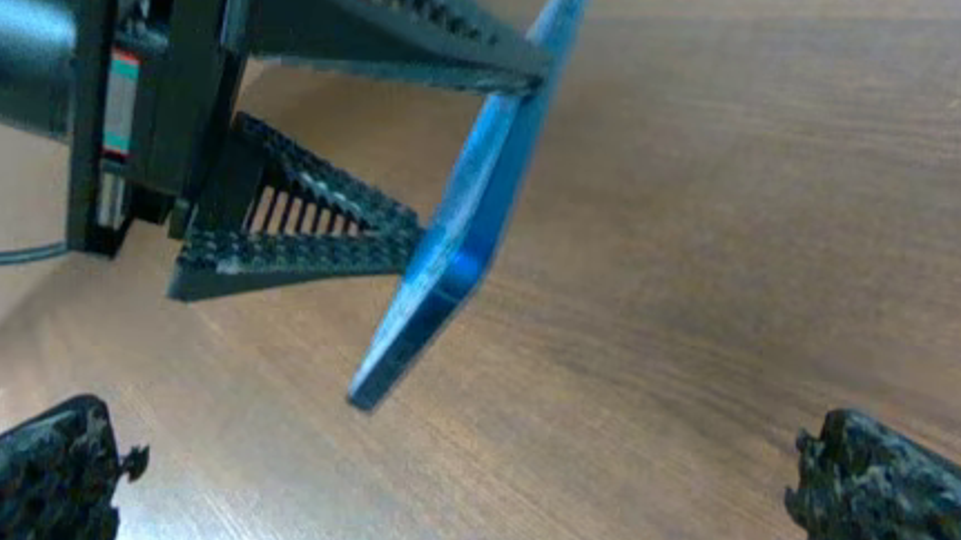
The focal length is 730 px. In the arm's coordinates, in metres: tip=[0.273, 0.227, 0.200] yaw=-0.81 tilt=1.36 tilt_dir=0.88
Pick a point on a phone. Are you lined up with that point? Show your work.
Phone: pixel (482, 188)
Where the gripper would land, going straight down: below the image
Gap right in the image ≈ -0.002 m
Gap up in the image ≈ 0.066 m
Image right, in the arm's axes = (cos(yaw), sin(yaw)) = (cos(-0.81), sin(-0.81)) = (0.689, -0.724)
Image up, in the arm's axes = (-sin(yaw), cos(yaw)) = (0.724, 0.689)
Move = gap right · image right + gap up · image up = -0.002 · (0.689, -0.724) + 0.066 · (0.724, 0.689) = (0.046, 0.047) m
Target = tip + move = (0.273, 0.227) + (0.046, 0.047) = (0.319, 0.274) m
Length of the move = √(0.046² + 0.047²) = 0.066 m
Lined up (within 0.02 m)? 0.066 ≥ 0.02, so no
